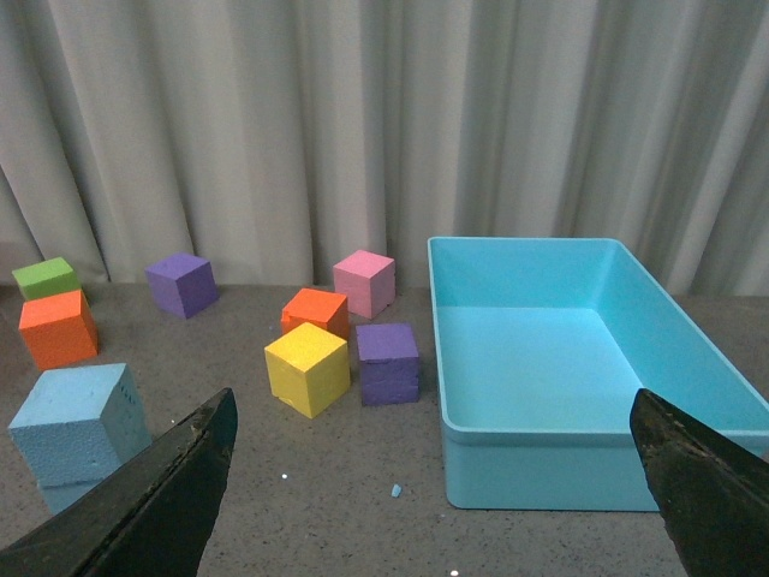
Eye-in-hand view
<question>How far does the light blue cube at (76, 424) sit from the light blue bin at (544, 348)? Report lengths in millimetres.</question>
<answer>471 mm</answer>
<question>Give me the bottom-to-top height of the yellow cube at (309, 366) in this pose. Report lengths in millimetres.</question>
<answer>64 mm</answer>
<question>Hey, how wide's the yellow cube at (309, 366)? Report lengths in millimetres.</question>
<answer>91 mm</answer>
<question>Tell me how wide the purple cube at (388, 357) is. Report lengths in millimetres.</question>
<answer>57 mm</answer>
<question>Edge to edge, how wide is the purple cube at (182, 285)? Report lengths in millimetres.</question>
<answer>86 mm</answer>
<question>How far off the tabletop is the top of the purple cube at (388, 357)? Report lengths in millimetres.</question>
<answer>62 mm</answer>
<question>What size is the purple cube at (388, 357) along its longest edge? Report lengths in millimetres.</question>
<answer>81 mm</answer>
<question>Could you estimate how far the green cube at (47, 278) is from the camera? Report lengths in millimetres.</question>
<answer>603 mm</answer>
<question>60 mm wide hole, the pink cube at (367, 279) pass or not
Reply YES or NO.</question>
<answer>NO</answer>
